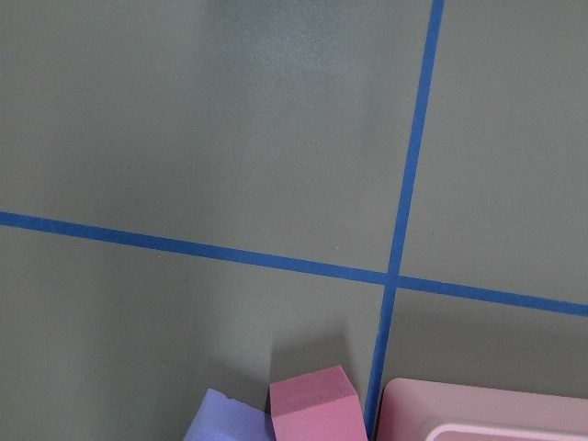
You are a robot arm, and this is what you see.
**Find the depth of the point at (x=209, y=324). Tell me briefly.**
Roughly 33 cm.

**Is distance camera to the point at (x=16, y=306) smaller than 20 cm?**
No

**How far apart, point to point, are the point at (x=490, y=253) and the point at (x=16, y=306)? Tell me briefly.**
Just about 38 cm.

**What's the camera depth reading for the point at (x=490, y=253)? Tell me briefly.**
Its depth is about 35 cm.

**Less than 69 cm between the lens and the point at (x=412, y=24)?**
Yes

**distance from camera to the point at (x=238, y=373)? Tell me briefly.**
I'd say 33 cm.

